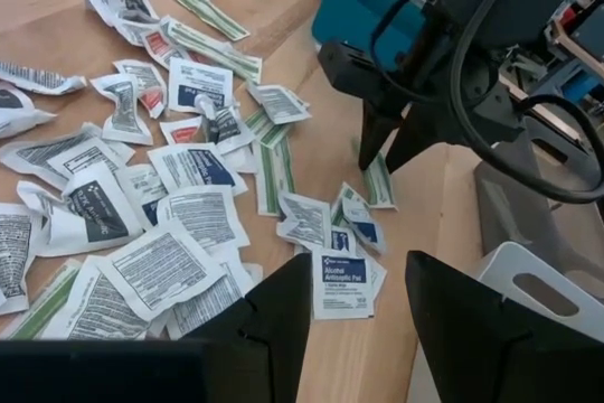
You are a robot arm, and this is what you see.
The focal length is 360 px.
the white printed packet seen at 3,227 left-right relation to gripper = left
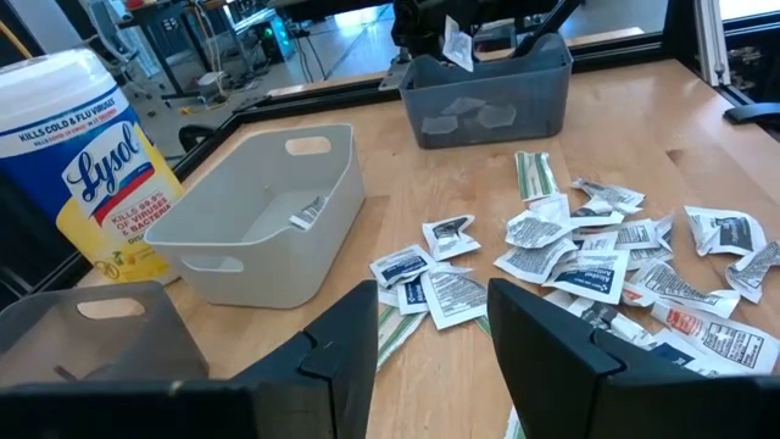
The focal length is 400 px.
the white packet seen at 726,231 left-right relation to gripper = right
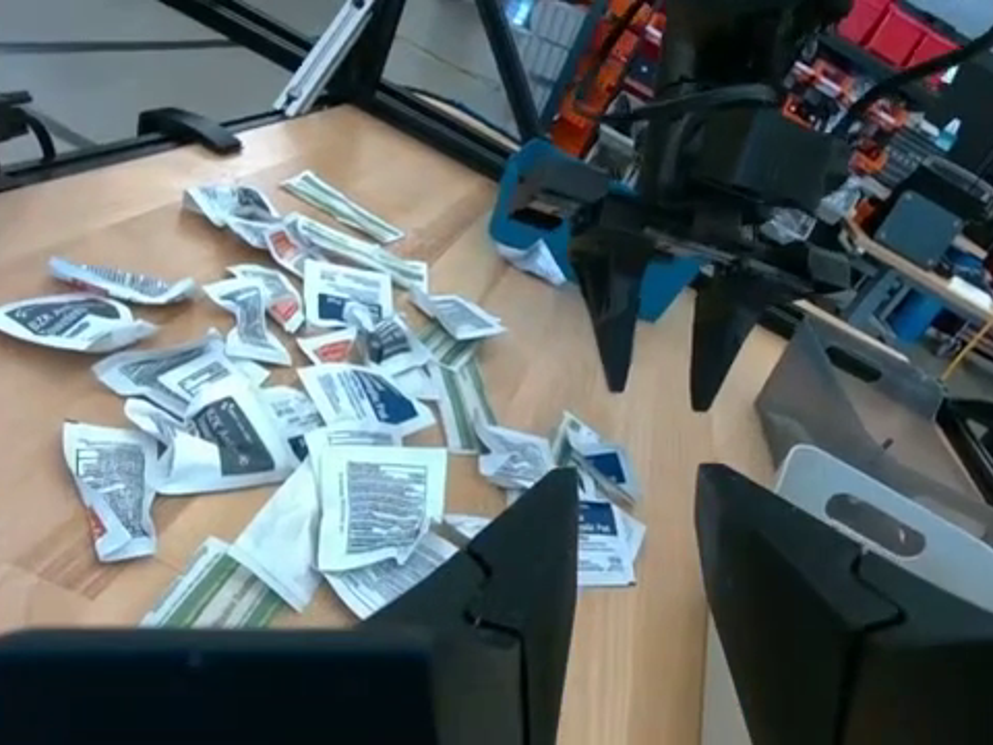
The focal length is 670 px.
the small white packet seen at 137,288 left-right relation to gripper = left
